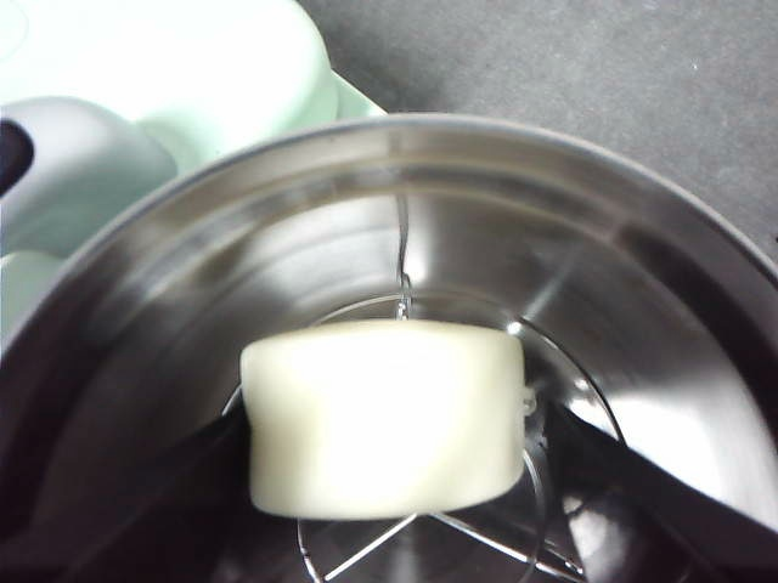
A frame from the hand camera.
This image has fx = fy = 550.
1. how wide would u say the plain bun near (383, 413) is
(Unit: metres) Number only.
0.034
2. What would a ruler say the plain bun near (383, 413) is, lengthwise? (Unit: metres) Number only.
0.055
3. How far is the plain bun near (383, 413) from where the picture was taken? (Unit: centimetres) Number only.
9.5
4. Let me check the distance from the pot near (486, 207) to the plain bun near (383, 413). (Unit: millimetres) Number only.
43
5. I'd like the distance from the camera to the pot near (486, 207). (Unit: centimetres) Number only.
10.4
